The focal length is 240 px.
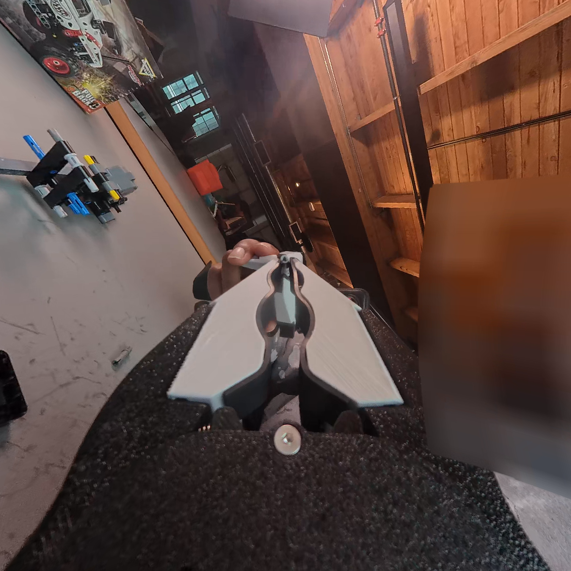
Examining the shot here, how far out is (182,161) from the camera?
130.48 inches

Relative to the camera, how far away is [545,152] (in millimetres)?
2020

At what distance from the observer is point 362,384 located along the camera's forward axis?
0.222 ft

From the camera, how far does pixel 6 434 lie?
9.9 cm

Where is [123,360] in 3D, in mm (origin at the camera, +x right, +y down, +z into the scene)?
(-125, 58, 185)

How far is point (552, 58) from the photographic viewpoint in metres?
1.729

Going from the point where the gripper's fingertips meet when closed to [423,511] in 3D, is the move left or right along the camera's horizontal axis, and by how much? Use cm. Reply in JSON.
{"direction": "right", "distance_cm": 2.4}

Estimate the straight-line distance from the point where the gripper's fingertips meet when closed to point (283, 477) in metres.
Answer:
0.118

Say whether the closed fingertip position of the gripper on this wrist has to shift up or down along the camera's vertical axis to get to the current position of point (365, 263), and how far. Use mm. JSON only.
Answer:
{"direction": "up", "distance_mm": 402}

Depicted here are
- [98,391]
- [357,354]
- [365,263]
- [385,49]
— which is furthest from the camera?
[365,263]

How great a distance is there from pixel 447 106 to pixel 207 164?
103.42 inches

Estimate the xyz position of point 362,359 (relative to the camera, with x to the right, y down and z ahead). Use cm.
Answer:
(2.4, 2.3, 7.5)

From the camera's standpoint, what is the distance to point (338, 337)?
0.083 meters

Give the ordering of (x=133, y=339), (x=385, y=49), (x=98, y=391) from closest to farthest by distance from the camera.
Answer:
1. (x=98, y=391)
2. (x=133, y=339)
3. (x=385, y=49)

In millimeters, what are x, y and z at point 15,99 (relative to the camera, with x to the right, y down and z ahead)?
(-261, -180, 231)

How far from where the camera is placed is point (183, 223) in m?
0.649

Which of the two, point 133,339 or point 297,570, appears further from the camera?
point 133,339

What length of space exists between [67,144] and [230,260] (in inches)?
5.00

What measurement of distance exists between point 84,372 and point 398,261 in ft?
16.257

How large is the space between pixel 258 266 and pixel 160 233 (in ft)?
1.067

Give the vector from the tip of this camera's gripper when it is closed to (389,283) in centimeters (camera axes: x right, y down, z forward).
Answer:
(204.7, -1.8, 455.2)

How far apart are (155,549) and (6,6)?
52.0 centimetres

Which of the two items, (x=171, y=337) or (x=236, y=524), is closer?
(x=236, y=524)

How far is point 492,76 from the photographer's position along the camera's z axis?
208.2 cm

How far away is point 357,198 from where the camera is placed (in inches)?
162.57

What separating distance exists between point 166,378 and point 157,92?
495.2cm

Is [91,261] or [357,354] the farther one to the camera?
[91,261]
